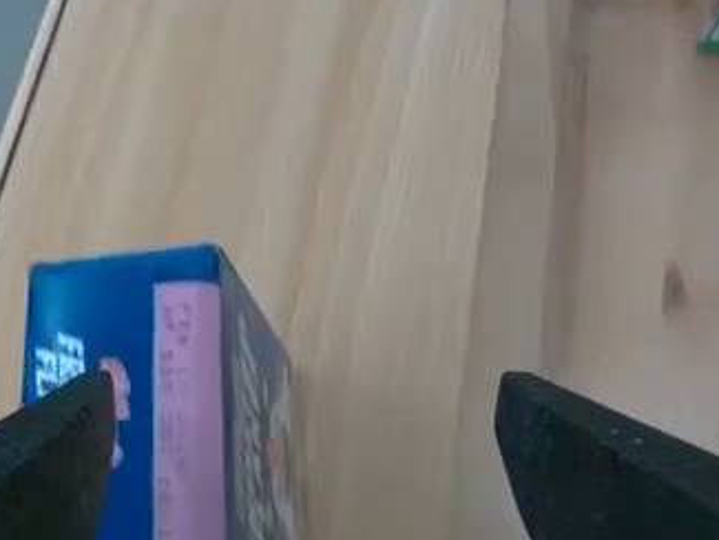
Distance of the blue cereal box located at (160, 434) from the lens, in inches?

around 4.9 in

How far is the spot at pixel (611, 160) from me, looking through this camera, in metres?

around 0.324 m

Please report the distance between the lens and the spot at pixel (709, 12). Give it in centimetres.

around 34.6 cm

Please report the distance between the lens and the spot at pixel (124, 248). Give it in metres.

around 0.272 m

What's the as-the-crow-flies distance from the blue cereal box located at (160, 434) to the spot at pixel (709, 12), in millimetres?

around 325 mm

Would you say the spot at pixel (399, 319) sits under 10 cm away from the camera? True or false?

false

